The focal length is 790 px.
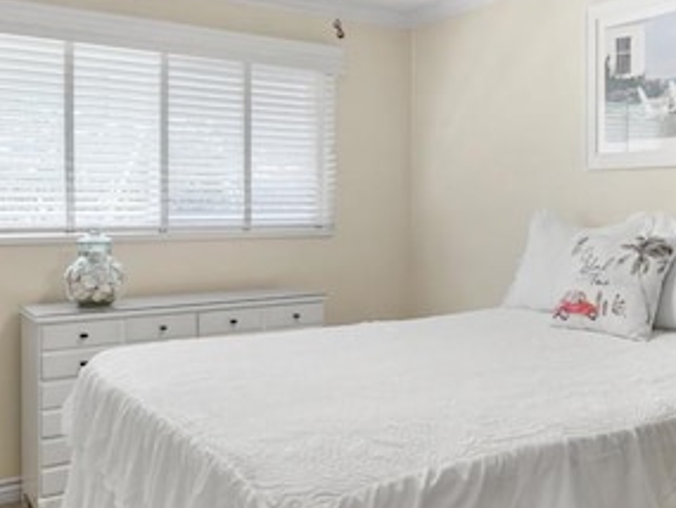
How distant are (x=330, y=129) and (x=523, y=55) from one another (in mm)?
1194

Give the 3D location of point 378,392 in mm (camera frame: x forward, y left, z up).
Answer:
(2023, -107, -349)

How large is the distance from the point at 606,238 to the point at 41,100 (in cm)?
260

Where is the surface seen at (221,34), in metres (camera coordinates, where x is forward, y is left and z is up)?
(4.17, 0.59, 1.15)

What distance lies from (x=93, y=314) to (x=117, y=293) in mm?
204

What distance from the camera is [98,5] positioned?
390 centimetres

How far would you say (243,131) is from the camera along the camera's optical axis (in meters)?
4.32

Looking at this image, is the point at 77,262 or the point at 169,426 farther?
the point at 77,262

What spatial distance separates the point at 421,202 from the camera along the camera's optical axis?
4765 millimetres

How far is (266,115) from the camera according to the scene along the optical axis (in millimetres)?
4375

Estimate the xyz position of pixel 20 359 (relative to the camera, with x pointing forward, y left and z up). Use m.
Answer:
(3.82, 1.43, -0.48)

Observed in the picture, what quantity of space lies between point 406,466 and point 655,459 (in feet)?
2.17

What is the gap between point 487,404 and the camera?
1.89 metres

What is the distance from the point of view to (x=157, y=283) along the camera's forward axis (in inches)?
161

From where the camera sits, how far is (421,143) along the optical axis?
474cm

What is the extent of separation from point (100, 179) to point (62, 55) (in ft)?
1.95

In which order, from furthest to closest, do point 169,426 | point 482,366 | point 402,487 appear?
point 482,366 > point 169,426 > point 402,487

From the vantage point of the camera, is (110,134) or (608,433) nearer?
(608,433)

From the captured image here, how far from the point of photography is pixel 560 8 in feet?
12.1

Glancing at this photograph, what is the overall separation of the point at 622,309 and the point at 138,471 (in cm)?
169

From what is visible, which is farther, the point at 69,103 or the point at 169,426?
the point at 69,103

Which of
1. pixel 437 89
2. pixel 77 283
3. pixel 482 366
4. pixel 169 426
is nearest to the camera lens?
pixel 169 426

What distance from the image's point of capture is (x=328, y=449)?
1.61 m
